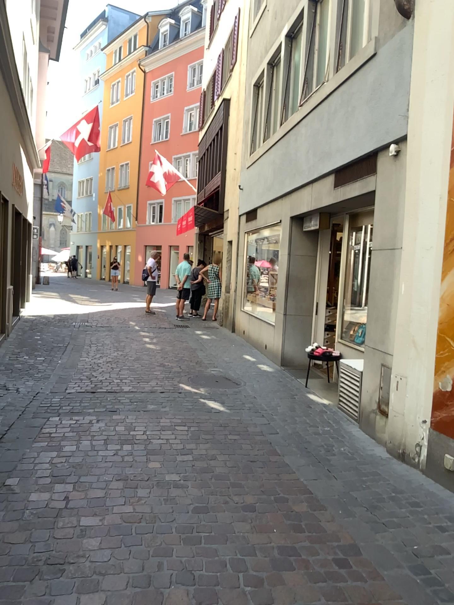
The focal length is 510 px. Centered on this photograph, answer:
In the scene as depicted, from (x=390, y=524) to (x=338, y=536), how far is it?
384mm

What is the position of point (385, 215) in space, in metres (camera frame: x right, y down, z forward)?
(1.37, -0.75, 4.41)

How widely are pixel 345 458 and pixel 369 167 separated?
2737 millimetres

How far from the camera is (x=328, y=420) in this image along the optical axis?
16.1 ft

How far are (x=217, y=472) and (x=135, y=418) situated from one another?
1.32m

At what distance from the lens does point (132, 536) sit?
2578 millimetres

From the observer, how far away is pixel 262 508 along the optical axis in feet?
9.85

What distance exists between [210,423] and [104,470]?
1371 mm

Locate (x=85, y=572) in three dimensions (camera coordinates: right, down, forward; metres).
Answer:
(-0.64, 1.22, 2.28)

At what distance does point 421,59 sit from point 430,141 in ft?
2.09

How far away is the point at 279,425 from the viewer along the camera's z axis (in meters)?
4.68

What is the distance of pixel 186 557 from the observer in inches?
95.1

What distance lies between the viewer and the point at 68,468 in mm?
3404

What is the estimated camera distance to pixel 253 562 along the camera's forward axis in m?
2.43

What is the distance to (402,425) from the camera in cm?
393

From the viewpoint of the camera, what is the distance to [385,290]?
4.41 m

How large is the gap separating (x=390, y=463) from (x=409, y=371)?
718mm

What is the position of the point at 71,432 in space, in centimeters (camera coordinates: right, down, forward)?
(-127, 106, 409)
